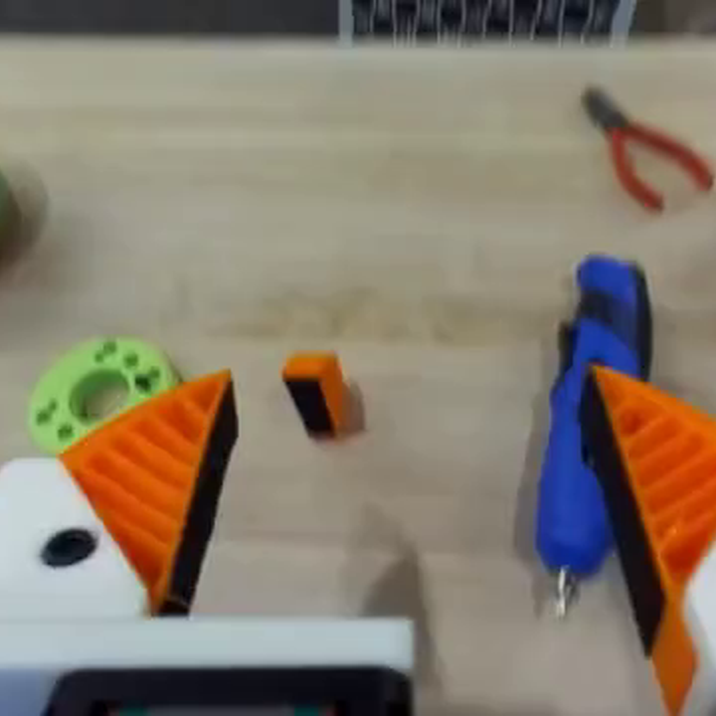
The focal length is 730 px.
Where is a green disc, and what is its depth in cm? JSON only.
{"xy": [114, 370], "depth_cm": 45.5}
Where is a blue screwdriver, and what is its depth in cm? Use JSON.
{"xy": [603, 337], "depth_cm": 42.4}
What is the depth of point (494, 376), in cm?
45.6
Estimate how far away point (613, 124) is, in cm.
55.3
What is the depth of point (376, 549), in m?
0.406
